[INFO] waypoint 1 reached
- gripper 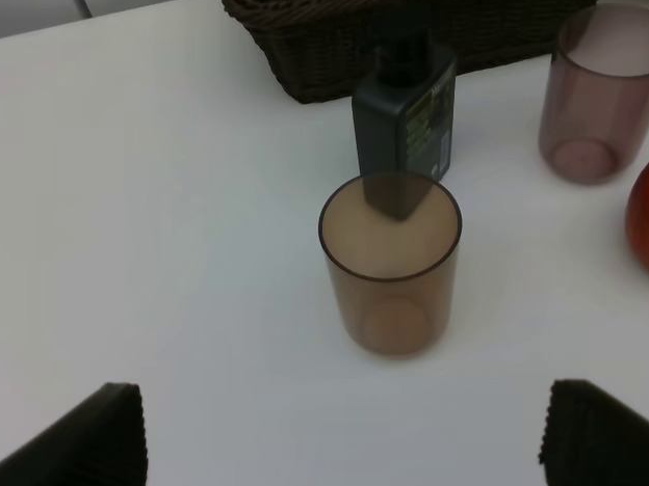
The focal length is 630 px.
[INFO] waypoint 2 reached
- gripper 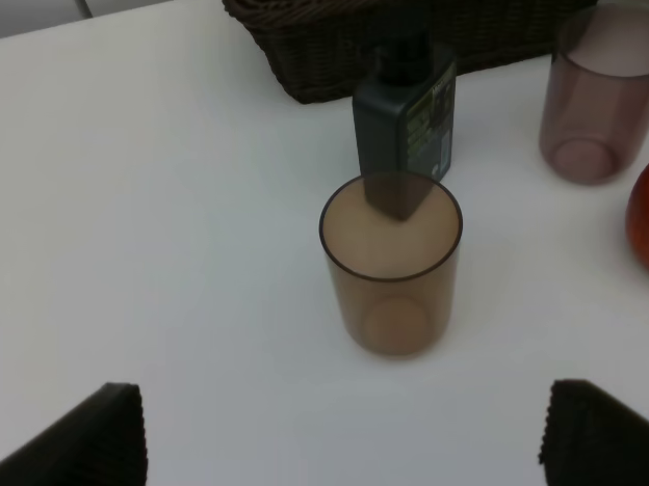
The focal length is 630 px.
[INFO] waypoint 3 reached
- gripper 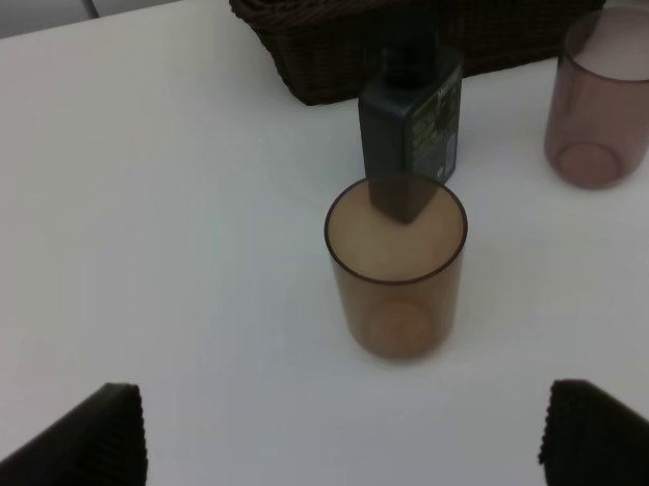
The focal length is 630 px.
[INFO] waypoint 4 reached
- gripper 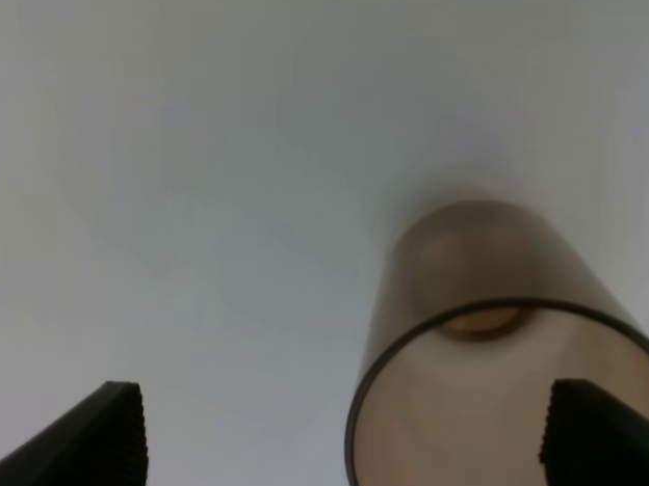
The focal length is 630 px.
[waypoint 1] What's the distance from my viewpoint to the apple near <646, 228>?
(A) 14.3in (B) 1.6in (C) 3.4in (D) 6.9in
A

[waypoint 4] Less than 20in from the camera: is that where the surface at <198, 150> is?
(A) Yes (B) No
A

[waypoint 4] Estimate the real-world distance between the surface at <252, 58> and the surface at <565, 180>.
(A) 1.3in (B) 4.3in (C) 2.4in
B

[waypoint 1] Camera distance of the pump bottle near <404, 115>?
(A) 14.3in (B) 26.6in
A

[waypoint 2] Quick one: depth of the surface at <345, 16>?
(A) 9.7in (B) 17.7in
B

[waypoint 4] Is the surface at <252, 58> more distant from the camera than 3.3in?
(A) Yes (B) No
A

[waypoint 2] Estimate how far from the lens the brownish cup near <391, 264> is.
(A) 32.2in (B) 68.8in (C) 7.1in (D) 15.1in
D

